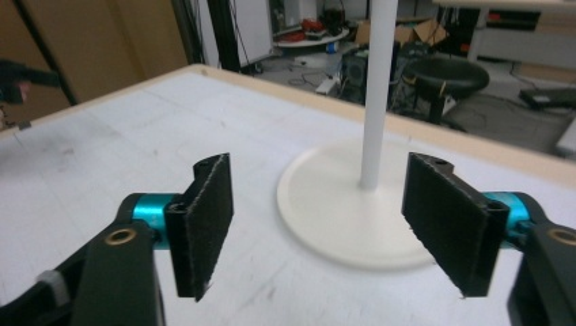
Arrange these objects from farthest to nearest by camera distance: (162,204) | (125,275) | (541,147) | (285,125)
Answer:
(541,147), (285,125), (162,204), (125,275)

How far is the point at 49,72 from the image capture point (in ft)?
1.461

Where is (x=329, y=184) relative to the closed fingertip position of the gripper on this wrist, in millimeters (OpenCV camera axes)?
(39, 18, 227)

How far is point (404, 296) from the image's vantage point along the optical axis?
0.237 meters

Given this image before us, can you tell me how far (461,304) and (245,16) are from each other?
2665mm

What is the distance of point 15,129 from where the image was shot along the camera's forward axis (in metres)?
0.577

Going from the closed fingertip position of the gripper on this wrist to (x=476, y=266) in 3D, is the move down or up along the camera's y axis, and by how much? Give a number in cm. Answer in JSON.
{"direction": "down", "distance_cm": 1.9}

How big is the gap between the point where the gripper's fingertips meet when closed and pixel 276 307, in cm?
17.0

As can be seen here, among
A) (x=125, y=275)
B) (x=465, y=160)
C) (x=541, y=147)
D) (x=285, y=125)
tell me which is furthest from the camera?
(x=541, y=147)

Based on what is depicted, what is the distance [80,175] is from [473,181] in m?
0.517

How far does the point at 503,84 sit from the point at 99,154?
7.894 ft

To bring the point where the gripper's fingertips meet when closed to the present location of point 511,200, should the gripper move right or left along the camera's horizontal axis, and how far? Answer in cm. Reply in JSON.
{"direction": "right", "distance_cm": 4.8}

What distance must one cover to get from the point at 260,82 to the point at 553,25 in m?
1.833

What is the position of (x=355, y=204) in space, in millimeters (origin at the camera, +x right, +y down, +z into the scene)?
(71, 44, 309)

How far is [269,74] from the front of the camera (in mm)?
2583

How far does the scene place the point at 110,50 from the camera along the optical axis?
5.476ft

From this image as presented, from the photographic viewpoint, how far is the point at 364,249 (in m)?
0.263

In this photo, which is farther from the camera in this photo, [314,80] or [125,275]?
[314,80]

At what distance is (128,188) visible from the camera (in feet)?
1.273

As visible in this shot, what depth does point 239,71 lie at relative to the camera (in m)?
1.603

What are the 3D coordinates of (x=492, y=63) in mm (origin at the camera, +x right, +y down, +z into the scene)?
(1636, -794, 2339)

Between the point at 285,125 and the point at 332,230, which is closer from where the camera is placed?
the point at 332,230

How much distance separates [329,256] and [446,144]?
0.838ft

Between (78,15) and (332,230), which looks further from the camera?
(78,15)

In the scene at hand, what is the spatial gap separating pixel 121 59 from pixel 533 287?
6.732ft

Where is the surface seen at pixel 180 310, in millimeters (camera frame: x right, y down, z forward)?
(-90, 123, 245)

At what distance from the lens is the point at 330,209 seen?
0.306 metres
